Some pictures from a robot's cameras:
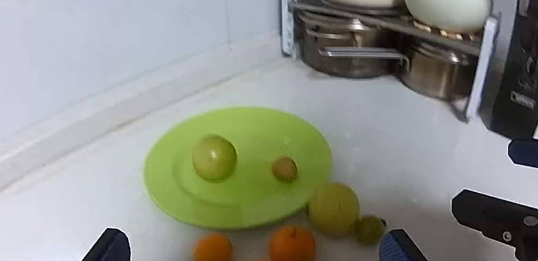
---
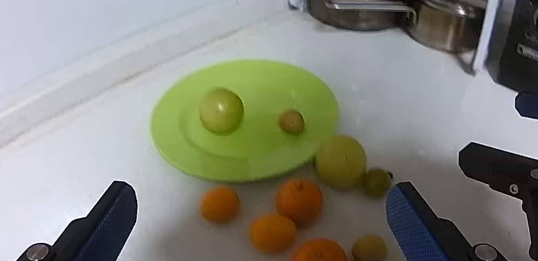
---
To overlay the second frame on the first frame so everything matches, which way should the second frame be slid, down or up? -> down
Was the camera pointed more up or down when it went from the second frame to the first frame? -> up
